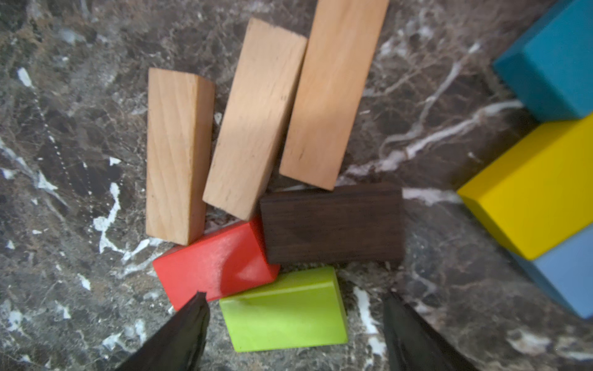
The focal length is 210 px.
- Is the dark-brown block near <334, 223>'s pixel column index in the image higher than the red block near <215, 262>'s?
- Yes
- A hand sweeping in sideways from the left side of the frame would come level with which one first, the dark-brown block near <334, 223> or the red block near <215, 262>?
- The red block
